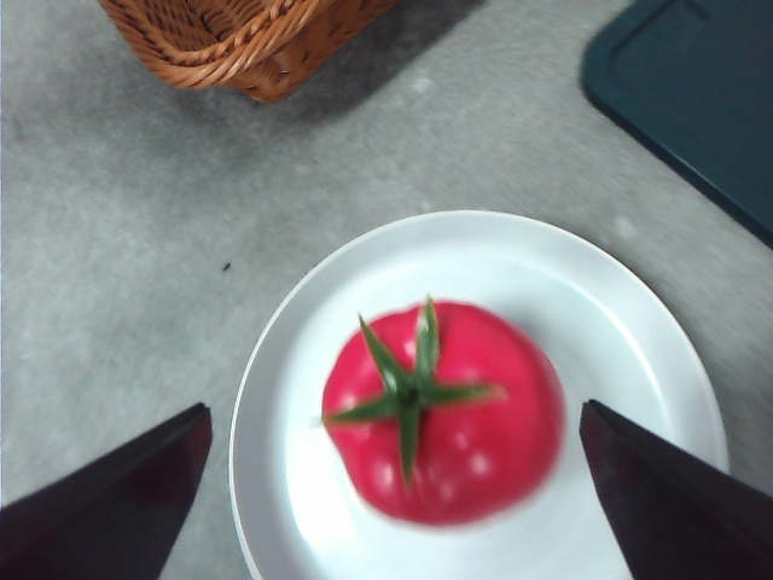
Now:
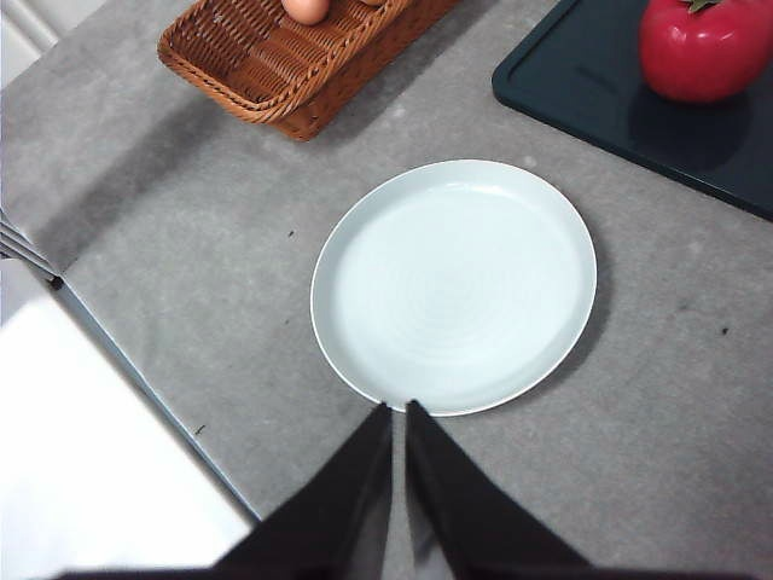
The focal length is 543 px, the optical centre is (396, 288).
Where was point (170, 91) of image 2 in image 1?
out of view
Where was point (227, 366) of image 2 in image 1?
hidden
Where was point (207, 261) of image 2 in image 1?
[96, 285]
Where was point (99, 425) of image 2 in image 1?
out of view
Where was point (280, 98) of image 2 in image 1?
[220, 49]
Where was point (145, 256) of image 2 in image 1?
[11, 254]
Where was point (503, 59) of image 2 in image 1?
[602, 25]
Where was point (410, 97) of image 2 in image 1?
[442, 58]
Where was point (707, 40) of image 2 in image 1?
out of view
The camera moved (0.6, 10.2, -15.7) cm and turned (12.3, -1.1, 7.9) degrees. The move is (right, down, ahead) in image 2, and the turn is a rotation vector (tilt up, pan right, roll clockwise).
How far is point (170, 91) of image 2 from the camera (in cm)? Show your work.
Match in image 1: out of view, so can't triangulate
Estimated depth ≈ 55.9 cm
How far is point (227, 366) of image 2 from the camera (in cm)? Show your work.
Match in image 1: hidden, so can't triangulate
Estimated depth ≈ 38.6 cm
